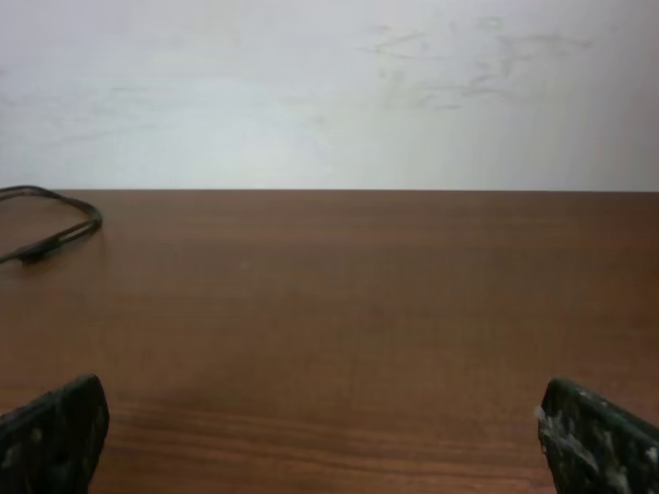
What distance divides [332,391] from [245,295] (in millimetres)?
145

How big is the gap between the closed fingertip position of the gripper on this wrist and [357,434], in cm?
21.0

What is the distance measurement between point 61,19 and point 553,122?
25.00 inches

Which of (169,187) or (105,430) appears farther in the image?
(169,187)

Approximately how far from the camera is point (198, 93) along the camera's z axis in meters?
0.585

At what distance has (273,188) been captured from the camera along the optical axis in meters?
0.639

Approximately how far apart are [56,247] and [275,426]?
1.234 ft

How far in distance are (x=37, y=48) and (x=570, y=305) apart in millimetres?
698

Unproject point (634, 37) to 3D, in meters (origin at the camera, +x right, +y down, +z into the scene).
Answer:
(0.344, -0.236, 0.498)

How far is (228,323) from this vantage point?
38.6cm

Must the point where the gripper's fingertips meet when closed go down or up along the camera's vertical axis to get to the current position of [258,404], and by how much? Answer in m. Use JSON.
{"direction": "down", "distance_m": 0.075}

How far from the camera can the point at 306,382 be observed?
32.5 centimetres

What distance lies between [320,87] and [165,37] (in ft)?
0.671

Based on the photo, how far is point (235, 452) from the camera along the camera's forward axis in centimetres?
27.8

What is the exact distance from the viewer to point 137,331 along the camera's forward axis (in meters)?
0.382

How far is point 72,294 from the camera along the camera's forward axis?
433 mm

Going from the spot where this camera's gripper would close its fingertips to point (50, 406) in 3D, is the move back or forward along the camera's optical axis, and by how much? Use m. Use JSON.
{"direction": "back", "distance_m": 0.018}

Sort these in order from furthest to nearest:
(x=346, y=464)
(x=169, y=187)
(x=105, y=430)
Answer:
(x=169, y=187) > (x=346, y=464) > (x=105, y=430)

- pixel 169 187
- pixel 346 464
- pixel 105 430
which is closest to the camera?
pixel 105 430

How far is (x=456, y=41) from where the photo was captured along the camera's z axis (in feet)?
1.708

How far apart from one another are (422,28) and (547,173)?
0.248m

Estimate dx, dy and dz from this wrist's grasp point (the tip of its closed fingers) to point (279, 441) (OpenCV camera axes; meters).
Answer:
(-0.031, 0.089, 0.189)

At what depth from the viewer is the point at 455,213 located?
551 mm

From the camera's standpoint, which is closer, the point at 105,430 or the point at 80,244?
the point at 105,430

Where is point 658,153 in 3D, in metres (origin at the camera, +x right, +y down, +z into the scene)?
(0.413, -0.118, 0.557)

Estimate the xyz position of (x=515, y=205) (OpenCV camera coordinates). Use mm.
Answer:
(237, -53, 568)

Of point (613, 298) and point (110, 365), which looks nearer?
point (110, 365)
